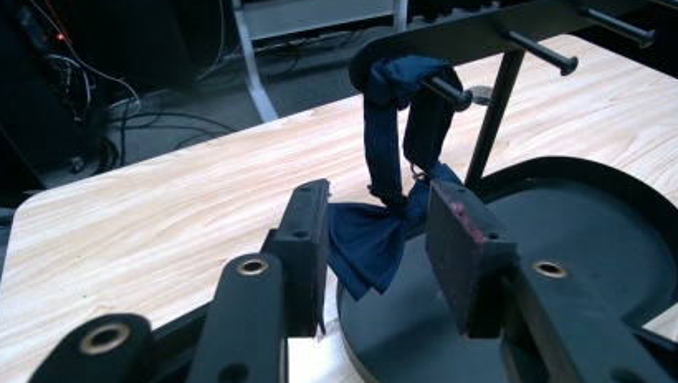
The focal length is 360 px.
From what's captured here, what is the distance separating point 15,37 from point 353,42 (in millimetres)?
1419

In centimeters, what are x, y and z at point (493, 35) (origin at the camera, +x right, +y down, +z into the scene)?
(7.8, -7.9, 17.9)

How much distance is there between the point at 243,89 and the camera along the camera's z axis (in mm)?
1672

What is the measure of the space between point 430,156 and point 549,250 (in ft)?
0.599

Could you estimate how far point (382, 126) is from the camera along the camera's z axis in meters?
0.158

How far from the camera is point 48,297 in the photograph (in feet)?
0.971

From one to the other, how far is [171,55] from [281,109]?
18.30 inches

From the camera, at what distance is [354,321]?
0.270 metres

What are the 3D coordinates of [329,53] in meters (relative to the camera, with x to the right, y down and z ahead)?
(-0.048, -0.727, 1.885)

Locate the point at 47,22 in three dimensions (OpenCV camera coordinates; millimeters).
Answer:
(-1128, -655, 1393)

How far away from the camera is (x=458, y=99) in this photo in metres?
0.134

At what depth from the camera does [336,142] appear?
0.416 m

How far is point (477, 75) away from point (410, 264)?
337mm

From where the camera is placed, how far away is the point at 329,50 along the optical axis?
1904mm

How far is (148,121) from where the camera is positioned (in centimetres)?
153.2

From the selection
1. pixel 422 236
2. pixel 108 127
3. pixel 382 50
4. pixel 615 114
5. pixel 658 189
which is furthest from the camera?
pixel 108 127

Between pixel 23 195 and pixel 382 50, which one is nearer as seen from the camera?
pixel 382 50

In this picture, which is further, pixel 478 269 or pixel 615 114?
pixel 615 114

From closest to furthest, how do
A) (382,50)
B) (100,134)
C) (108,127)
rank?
(382,50) < (100,134) < (108,127)

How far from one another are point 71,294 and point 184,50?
4.099 ft

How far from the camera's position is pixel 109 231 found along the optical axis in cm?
34.0

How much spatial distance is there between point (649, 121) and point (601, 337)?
1.667 feet

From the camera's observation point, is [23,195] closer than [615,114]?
No
